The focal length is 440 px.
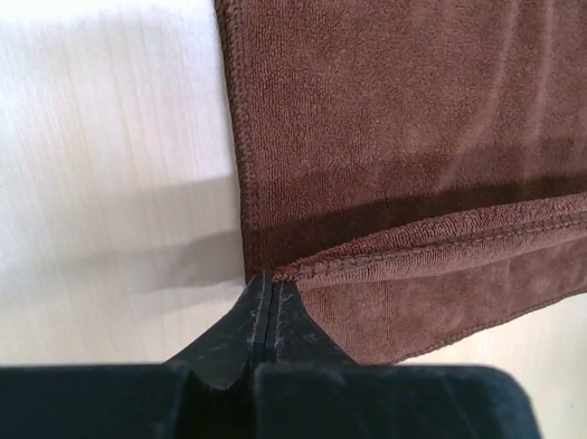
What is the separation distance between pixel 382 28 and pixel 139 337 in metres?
0.17

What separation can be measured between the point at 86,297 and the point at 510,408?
6.75 inches

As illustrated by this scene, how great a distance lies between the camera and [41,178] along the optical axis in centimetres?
15.3

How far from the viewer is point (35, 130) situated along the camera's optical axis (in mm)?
148

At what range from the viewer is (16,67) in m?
0.14

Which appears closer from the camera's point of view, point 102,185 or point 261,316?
point 261,316

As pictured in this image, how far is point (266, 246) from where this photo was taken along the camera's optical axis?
0.19m

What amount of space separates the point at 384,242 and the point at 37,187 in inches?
5.11

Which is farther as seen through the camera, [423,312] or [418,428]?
[423,312]

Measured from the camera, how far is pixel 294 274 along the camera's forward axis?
152 millimetres

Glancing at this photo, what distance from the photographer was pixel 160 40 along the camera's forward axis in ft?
0.51

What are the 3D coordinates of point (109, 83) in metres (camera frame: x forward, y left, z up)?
(0.153, 0.064, 0.047)

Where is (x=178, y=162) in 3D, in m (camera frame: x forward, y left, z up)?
(0.170, 0.045, 0.022)

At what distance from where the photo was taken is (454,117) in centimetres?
21.1

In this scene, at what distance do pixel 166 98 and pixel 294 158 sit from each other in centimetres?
5.6

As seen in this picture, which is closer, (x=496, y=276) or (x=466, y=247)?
(x=466, y=247)

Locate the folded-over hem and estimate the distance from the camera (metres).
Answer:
(299, 264), 0.158 metres

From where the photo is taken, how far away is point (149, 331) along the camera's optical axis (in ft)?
0.61
